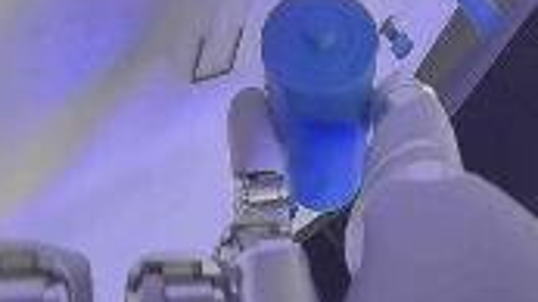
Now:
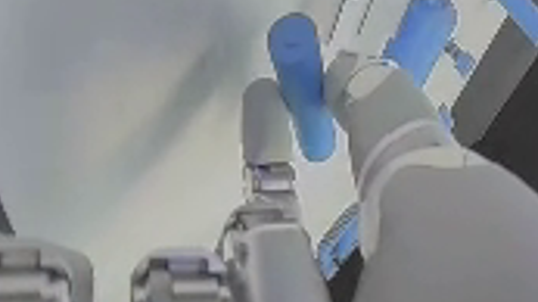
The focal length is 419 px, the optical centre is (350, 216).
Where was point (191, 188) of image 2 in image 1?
[70, 141]
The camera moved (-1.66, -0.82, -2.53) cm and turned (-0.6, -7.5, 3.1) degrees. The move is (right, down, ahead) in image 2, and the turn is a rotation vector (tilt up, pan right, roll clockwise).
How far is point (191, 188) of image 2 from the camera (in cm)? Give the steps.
Same point in image 1: (70, 141)
Lens distortion: too large to triangulate
Estimated depth ≈ 16.3 cm
